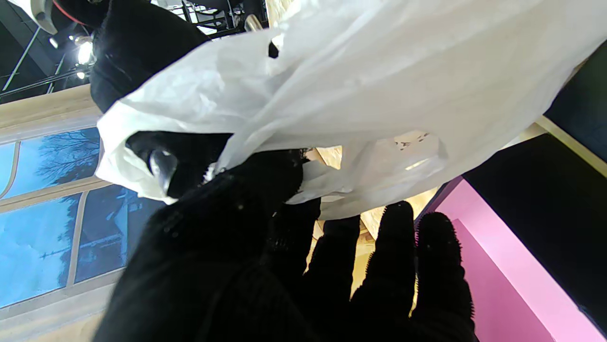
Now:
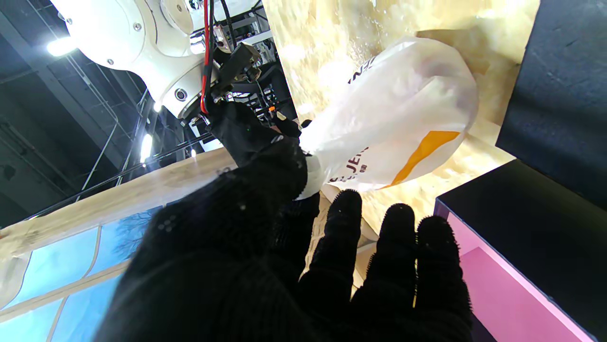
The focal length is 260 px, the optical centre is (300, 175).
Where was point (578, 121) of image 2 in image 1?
out of view
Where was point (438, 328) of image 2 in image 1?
on the gripper
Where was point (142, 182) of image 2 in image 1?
[75, 95]
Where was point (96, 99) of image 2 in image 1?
out of view
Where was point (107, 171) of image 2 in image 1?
[33, 76]
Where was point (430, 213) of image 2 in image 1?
[410, 177]
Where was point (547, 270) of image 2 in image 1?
[582, 273]
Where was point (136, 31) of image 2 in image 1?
out of view
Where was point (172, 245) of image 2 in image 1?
on the gripper
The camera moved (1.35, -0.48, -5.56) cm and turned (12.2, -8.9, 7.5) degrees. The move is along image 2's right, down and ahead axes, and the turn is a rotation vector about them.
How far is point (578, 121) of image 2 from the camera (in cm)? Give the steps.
Same point in image 1: out of view, so can't triangulate
Depth by eye ≈ 13.2 cm
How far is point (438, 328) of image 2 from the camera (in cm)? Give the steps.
Same point in image 1: it moves with the camera, so can't triangulate
Depth by eye ≈ 8.6 cm
